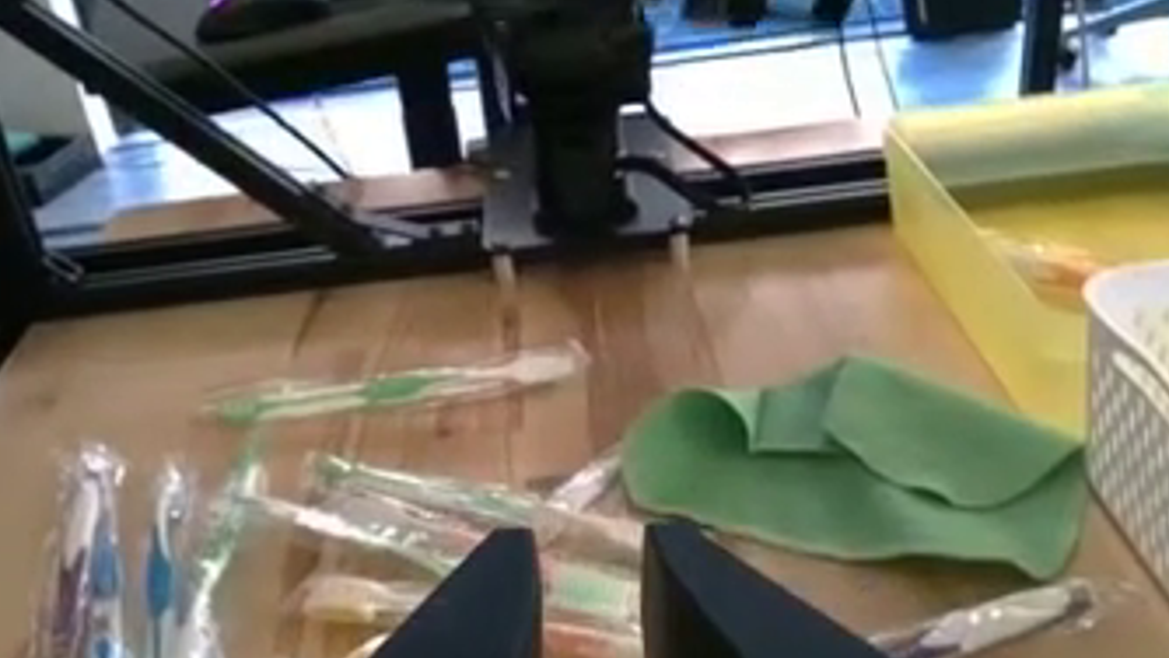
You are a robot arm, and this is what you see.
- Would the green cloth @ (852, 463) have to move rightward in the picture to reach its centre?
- No
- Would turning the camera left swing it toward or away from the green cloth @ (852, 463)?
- Away from
